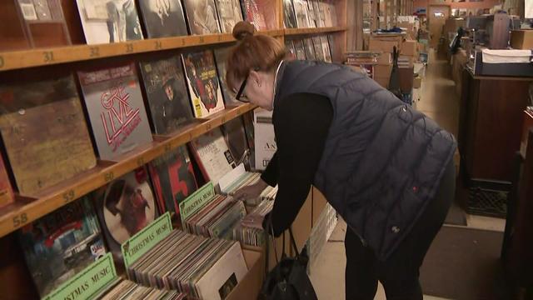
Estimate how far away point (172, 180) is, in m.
1.68
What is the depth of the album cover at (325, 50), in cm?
366.1
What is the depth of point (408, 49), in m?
4.66
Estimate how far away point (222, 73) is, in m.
1.96
